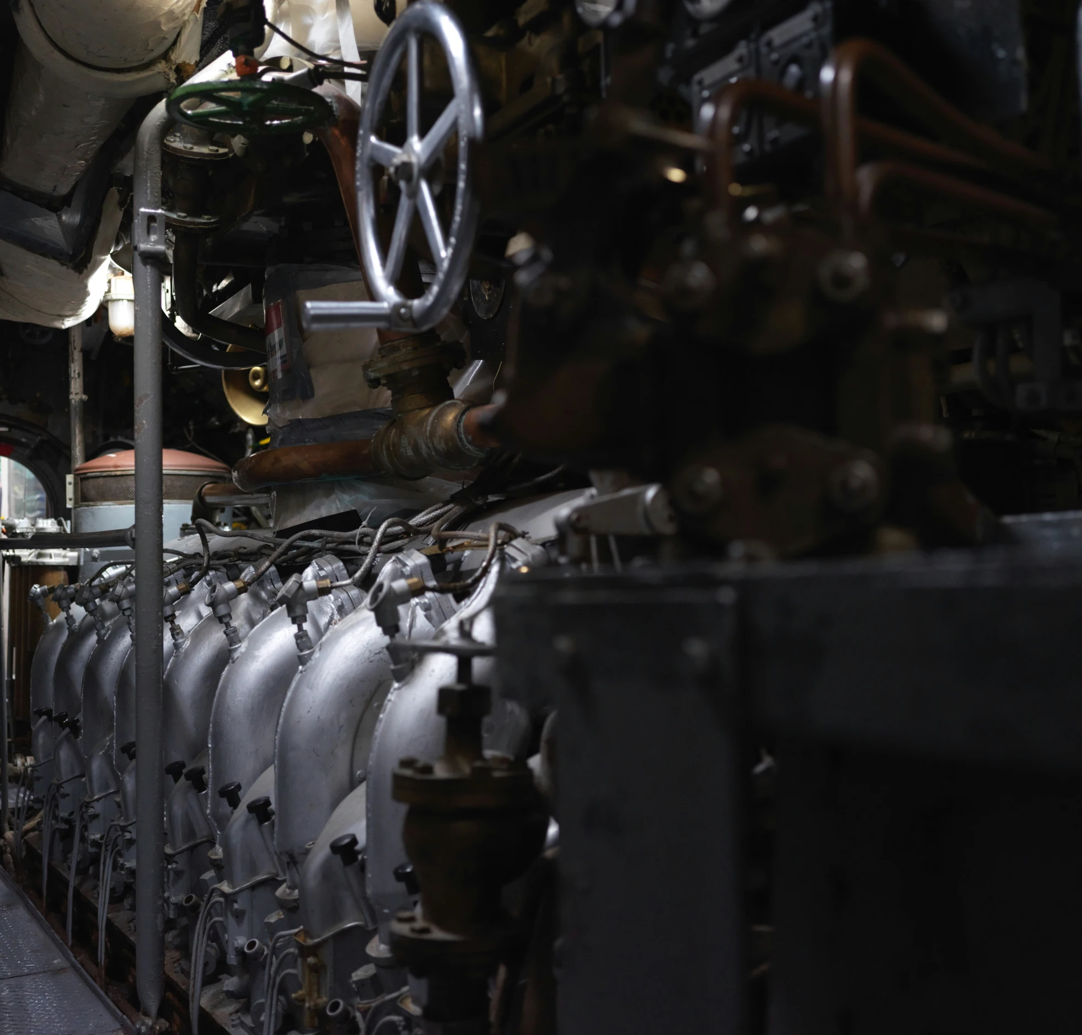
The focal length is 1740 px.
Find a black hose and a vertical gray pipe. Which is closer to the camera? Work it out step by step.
Black hose: at (193, 306), depth ≈ 403.9 cm
Vertical gray pipe: at (151, 561), depth ≈ 321.0 cm
Depths: 321.0 < 403.9
Closer to the camera: vertical gray pipe
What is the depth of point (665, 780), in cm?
164.2
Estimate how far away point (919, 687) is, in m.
1.526
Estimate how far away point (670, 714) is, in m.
1.627
